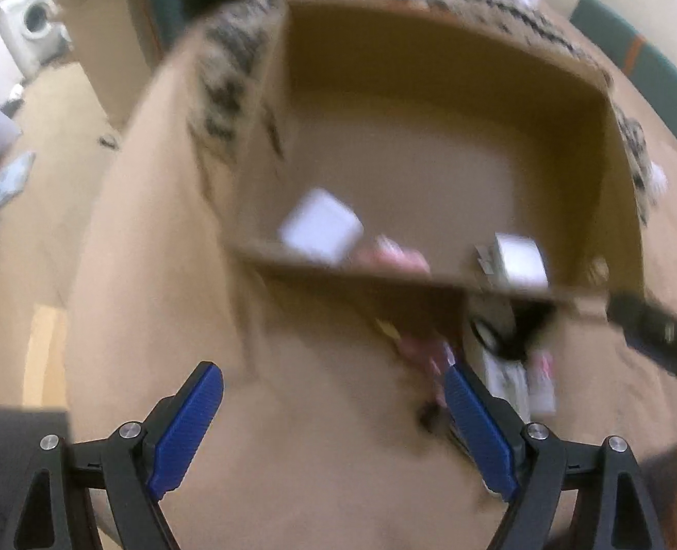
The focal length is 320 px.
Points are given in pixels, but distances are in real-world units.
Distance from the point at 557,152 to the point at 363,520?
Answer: 37.6cm
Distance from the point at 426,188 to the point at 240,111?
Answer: 17.0cm
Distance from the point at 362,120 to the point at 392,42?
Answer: 7.9cm
